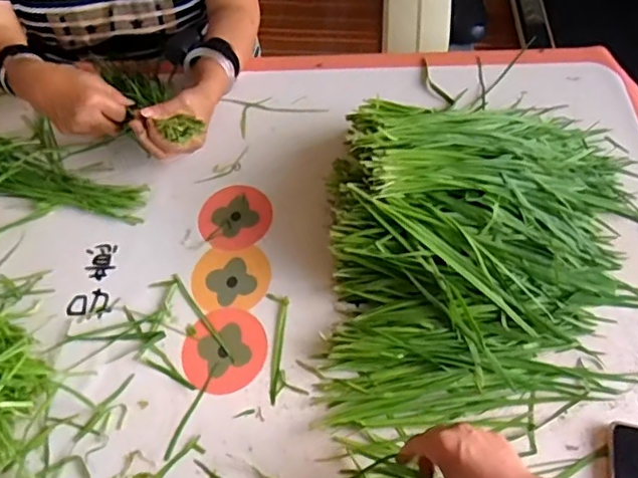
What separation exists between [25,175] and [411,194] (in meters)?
0.54

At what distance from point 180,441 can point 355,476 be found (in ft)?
0.61

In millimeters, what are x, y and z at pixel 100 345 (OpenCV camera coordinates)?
(-254, 125, 674)

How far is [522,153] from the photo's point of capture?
0.67 m

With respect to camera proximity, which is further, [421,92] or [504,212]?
[421,92]

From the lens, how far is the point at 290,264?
709 mm

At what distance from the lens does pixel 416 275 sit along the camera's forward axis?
0.64 meters

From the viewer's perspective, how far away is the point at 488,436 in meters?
0.48

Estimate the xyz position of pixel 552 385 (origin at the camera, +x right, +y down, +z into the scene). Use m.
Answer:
(0.251, 0.157, 0.608)

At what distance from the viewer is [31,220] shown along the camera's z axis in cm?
77.0

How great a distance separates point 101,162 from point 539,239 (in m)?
0.60

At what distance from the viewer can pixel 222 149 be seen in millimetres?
823

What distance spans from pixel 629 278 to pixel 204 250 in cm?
52.6

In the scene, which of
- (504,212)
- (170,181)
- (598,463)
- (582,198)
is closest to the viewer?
(598,463)

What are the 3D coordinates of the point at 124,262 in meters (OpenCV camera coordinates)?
(-0.245, 0.030, 0.726)

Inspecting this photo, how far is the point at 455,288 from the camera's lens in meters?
0.63

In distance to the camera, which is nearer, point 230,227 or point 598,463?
point 598,463

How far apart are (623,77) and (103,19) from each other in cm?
81.9

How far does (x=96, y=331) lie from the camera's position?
679 millimetres

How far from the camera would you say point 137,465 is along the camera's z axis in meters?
0.59

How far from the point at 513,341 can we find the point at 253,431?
0.30m

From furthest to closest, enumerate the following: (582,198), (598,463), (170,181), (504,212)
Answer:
(170,181) → (582,198) → (504,212) → (598,463)

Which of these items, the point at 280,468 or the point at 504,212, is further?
the point at 504,212
